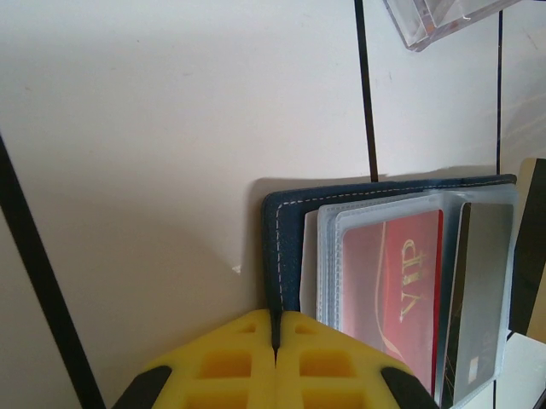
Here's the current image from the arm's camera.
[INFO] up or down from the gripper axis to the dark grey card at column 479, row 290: down
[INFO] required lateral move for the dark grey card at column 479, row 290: right
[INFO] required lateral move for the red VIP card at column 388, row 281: right
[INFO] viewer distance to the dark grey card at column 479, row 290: 14.8 cm
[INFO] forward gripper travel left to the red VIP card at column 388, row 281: 1.9 cm
